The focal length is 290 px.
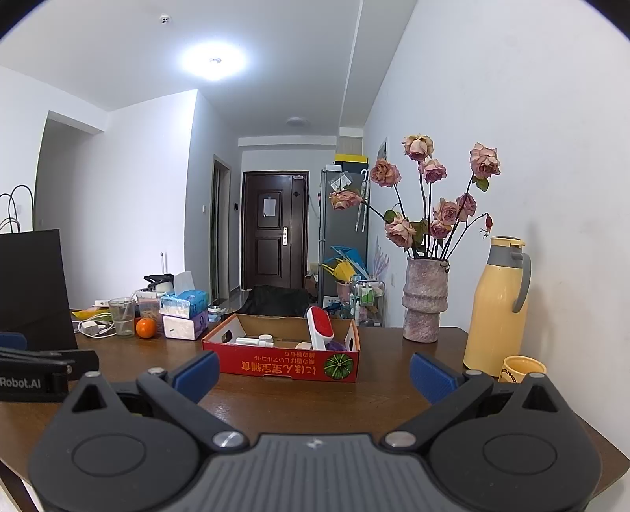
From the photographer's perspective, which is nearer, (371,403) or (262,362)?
(371,403)

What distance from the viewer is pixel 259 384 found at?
550 millimetres

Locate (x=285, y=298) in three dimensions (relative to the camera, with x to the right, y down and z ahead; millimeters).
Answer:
(-220, 98, 2078)

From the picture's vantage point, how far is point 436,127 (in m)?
1.229

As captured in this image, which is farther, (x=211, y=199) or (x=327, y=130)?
(x=327, y=130)

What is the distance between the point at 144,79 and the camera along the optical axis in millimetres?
2096

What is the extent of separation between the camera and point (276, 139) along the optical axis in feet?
14.674

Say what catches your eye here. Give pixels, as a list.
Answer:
- yellow mug (522, 368)

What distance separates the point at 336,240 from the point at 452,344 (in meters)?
2.665

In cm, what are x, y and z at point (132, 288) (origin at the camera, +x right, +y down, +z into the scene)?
(-212.1, 4.6, 290.6)

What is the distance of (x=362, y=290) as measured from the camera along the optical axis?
7.374ft

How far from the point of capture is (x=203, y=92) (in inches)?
104.90

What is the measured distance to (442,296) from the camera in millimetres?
761

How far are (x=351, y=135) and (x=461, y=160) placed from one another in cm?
307.7

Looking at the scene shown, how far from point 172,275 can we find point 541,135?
111.5 cm

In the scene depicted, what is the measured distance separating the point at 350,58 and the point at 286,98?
1169mm

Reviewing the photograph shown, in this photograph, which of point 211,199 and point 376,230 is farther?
point 211,199

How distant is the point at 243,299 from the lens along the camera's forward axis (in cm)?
445.1
